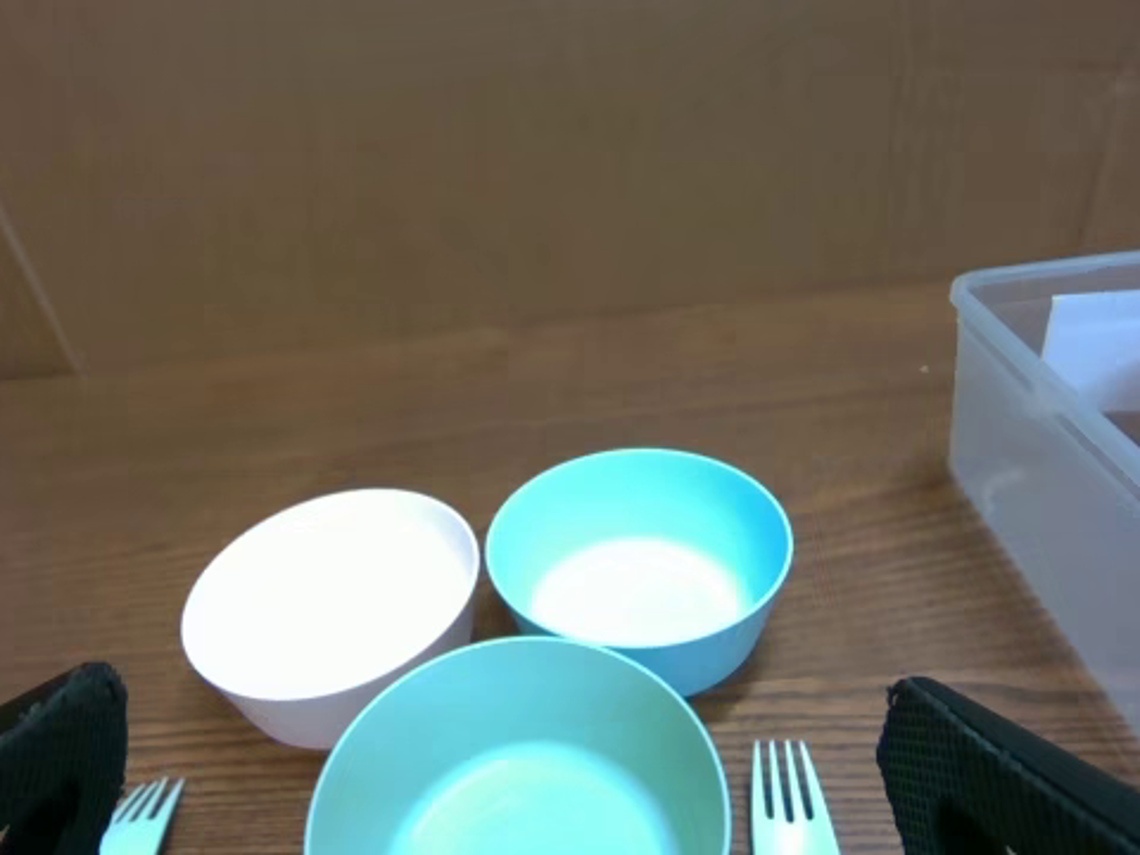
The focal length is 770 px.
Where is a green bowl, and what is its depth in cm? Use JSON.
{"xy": [533, 749], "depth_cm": 27.3}
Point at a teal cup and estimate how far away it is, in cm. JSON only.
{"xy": [642, 535], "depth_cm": 37.0}
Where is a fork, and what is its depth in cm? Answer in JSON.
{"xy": [784, 820], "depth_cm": 24.1}
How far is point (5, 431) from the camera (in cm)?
58.4
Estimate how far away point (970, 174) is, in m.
0.539
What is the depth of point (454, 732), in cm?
26.6
